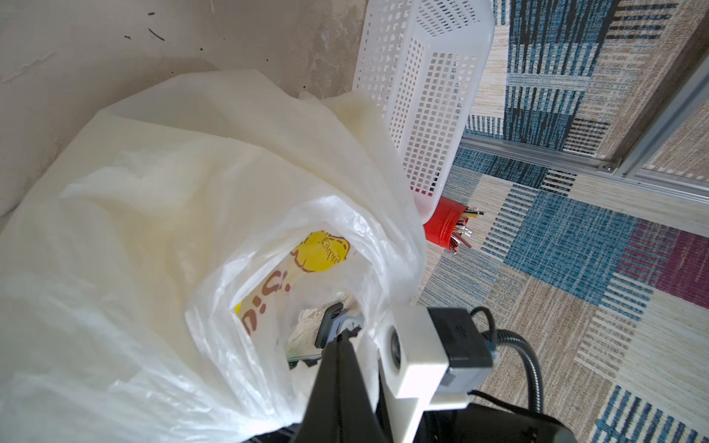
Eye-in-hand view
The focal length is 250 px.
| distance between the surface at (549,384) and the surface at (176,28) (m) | 0.855 |
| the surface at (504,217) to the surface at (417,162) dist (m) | 0.364 |
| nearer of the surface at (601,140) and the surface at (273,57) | surface at (273,57) |
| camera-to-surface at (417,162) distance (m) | 0.540 |
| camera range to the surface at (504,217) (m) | 0.707 |
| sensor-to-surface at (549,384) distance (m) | 0.549 |
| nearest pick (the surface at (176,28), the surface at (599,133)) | surface at (176,28) |
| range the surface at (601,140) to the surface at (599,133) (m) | 0.023 |
